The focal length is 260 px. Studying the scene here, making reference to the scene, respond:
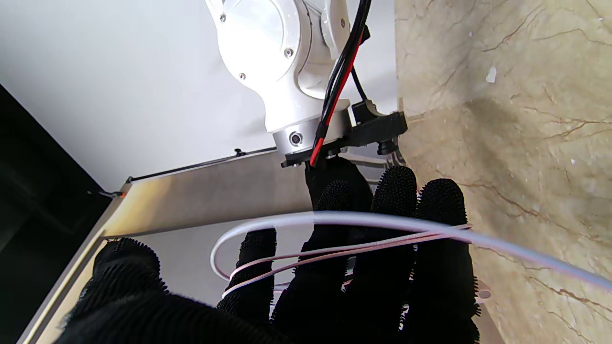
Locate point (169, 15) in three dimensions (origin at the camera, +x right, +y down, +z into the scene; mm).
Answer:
(-649, -835, 1303)

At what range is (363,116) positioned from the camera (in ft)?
0.721

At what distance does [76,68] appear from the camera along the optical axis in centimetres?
150.1

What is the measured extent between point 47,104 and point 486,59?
2.343 meters

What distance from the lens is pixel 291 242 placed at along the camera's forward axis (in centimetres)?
75.2

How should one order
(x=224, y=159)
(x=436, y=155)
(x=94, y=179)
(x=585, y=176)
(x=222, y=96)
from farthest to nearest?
(x=94, y=179) → (x=222, y=96) → (x=224, y=159) → (x=436, y=155) → (x=585, y=176)

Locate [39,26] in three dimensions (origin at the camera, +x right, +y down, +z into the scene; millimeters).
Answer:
(-1378, -822, 1359)

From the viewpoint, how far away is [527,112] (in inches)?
11.28

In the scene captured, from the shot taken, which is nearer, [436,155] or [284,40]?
[284,40]

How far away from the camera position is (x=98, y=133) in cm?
180.8

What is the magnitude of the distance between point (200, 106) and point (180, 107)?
126mm

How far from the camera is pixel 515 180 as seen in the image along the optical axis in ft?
1.081

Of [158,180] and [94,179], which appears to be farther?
[94,179]

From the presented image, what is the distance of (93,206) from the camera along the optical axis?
84.33 inches

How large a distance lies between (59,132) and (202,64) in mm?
1252

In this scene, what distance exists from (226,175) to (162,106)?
93.4 centimetres

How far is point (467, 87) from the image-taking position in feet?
1.287
